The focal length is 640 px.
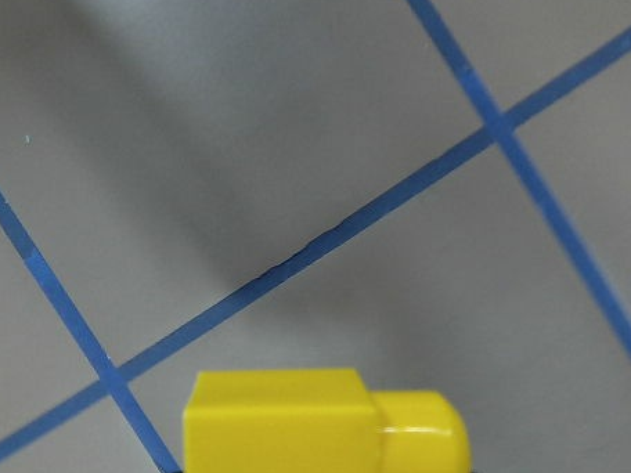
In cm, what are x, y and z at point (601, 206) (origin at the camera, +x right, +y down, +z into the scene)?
(14.7, -1.5, 34.1)

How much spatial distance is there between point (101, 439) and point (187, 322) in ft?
0.26

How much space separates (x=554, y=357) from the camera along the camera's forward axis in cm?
34.1

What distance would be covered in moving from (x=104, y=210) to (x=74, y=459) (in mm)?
137

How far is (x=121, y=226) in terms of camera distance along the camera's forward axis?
34.0cm

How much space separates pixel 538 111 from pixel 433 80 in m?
0.06

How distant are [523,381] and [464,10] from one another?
19.5 centimetres

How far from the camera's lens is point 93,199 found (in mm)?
340

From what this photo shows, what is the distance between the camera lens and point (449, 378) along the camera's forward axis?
1.117 feet

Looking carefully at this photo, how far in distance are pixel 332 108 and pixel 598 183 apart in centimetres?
14.2

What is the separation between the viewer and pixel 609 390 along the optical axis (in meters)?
0.34

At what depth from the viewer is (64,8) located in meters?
0.34

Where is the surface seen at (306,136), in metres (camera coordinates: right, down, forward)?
(-0.005, -0.053, 0.340)

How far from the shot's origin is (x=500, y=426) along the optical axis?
34.1 cm

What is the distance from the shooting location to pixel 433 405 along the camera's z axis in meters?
0.14

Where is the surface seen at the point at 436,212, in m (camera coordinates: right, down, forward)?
(0.063, -0.012, 0.341)

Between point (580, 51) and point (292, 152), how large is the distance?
0.510 feet

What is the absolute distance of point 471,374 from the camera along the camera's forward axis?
34.1 centimetres
